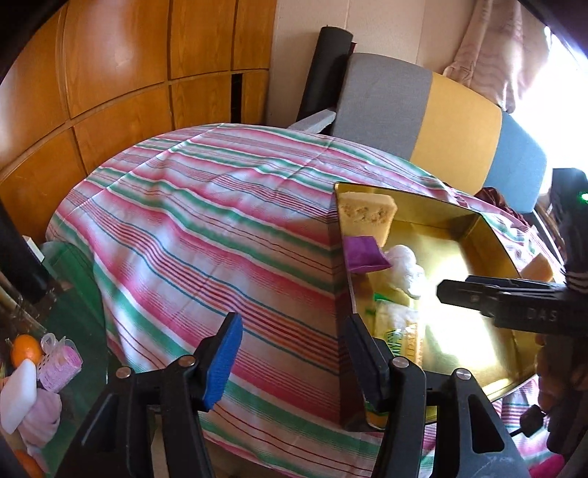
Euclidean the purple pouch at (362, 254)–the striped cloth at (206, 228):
19.2 cm
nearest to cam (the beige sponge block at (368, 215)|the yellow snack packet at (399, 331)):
the yellow snack packet
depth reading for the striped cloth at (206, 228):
27.5 cm
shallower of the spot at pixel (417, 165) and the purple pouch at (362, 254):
the purple pouch at (362, 254)
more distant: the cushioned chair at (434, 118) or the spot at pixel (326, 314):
the cushioned chair at (434, 118)
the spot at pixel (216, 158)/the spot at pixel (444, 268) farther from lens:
the spot at pixel (216, 158)
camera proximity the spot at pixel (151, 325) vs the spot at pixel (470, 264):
the spot at pixel (151, 325)
